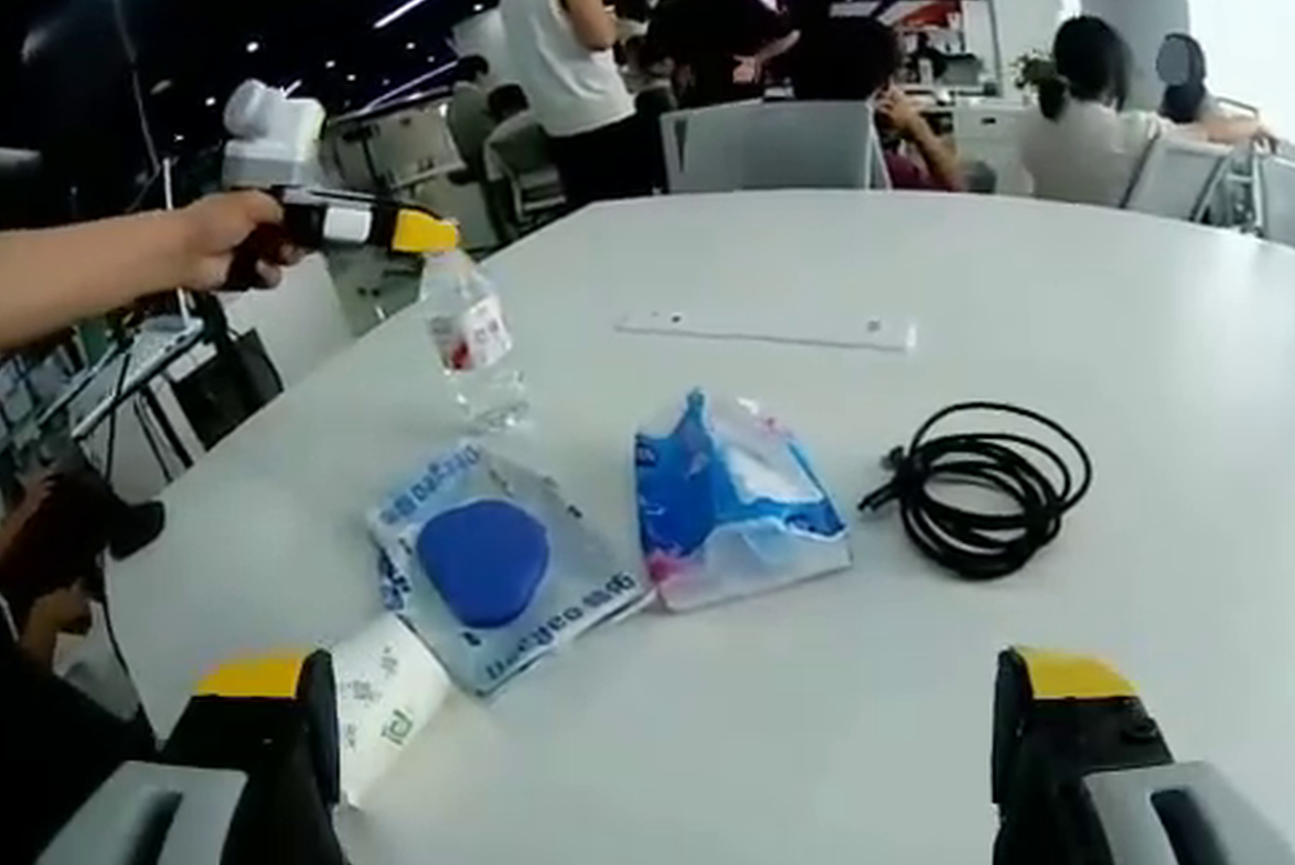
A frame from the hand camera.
Turn the image a quarter turn anticlockwise: which of the blue tissue pack at pixel (739, 515) or the bottle at pixel (464, 309) is then nearer the left-hand edge?
The bottle.
Scanning the photo from left to right, which object comes up first: the blue tissue pack at pixel (739, 515) or the bottle at pixel (464, 309)?
The bottle.
Does moving the blue tissue pack at pixel (739, 515) a short way to the left in the image take it farther from the bottle at pixel (464, 309)?
No.
Starting a slow upward pan at the bottom of the picture, which would a viewer see before the other: the paper cup at pixel (394, 684) or the blue tissue pack at pixel (739, 515)?
The paper cup.
Would the camera flash's light be weaker by the time it reached the blue tissue pack at pixel (739, 515) than at the bottle at pixel (464, 309)?
No.
If air were blown at the paper cup at pixel (394, 684) from the outside inward toward the photo's middle, which way would the paper cup at pixel (394, 684) be pushed, left or right?
Right.
